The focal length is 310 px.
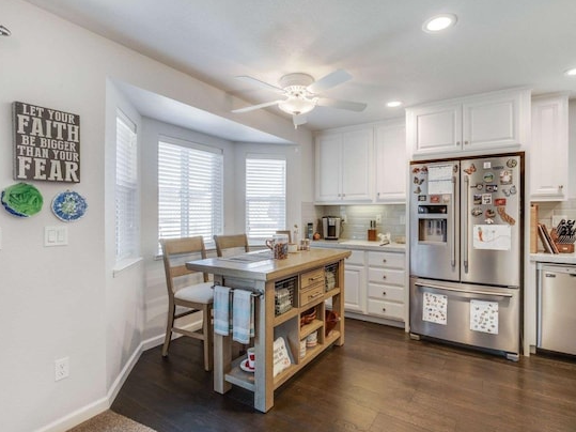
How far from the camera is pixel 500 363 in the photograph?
8.96ft

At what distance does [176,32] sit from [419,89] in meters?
2.16

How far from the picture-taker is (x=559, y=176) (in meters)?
2.95

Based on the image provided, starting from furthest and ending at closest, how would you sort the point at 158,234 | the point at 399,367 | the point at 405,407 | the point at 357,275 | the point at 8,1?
1. the point at 357,275
2. the point at 158,234
3. the point at 399,367
4. the point at 405,407
5. the point at 8,1

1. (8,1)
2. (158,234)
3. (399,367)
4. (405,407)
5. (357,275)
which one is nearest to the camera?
(8,1)

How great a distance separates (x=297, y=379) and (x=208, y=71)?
2596 mm

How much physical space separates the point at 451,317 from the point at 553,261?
1010mm

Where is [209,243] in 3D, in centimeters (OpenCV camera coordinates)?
(-93, 33, 375)

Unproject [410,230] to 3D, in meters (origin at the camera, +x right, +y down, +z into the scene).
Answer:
(1.33, 0.15, 3.34)

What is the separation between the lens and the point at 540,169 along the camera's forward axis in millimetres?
3019

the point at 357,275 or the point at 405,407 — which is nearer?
the point at 405,407

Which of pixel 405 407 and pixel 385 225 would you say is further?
pixel 385 225

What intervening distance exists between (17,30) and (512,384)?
4.02 metres

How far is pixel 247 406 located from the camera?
213 centimetres

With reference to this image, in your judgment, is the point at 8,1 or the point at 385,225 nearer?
the point at 8,1

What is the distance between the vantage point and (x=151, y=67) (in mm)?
2391

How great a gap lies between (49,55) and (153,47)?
0.63 m

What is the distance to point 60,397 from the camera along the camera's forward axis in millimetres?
1917

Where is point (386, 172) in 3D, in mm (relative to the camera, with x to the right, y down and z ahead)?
(1242, -548, 3889)

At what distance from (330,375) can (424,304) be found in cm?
132

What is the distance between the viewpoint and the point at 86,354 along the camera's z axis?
2.04 m

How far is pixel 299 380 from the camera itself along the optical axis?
2.46 m

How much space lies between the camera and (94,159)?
2060 mm
